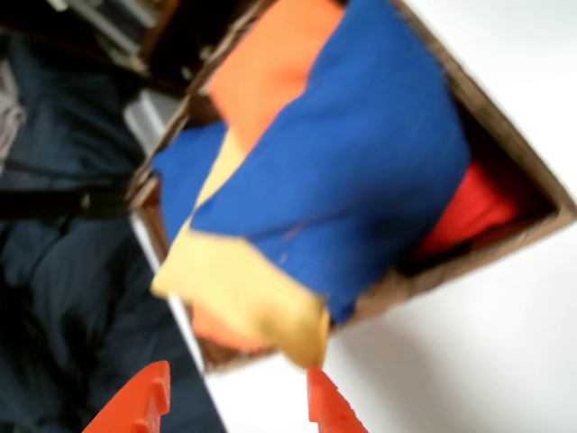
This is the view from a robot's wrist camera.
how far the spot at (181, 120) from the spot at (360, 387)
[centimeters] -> ~21.7 centimeters
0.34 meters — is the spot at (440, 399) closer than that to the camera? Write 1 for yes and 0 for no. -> 1
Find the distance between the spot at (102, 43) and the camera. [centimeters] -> ~63.6 centimeters
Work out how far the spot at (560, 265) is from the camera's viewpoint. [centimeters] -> ~15.5 centimeters
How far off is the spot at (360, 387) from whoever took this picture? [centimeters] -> ~22.5 centimeters
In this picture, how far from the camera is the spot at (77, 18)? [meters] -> ~0.574 meters
